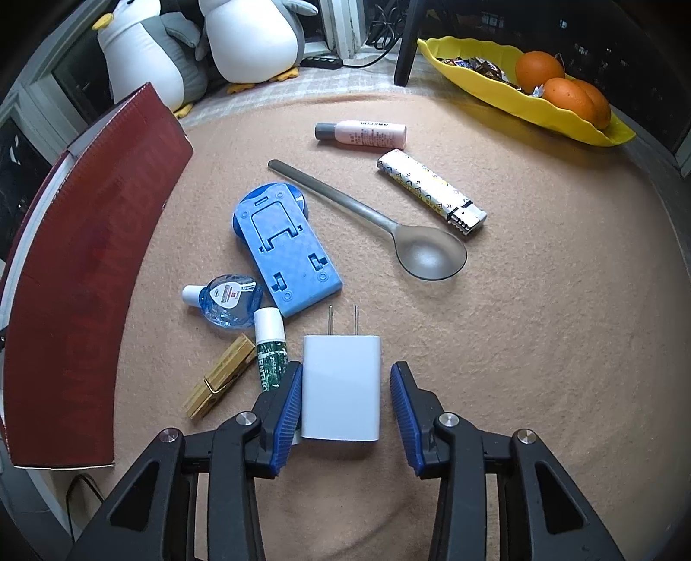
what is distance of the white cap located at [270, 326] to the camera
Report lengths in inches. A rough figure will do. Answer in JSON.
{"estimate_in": 5}
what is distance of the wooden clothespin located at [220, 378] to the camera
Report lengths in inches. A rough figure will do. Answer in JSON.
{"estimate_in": 5}
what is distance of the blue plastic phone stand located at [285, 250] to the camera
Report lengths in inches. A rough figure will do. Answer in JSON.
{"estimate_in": 6}
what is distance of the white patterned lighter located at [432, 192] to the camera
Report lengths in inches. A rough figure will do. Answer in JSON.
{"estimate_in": 6}
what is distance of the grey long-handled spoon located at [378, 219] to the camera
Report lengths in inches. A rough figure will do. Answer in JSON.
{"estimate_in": 6}
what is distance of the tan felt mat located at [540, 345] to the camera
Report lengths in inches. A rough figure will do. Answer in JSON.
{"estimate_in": 5}
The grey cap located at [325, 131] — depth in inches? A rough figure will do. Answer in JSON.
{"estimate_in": 7}
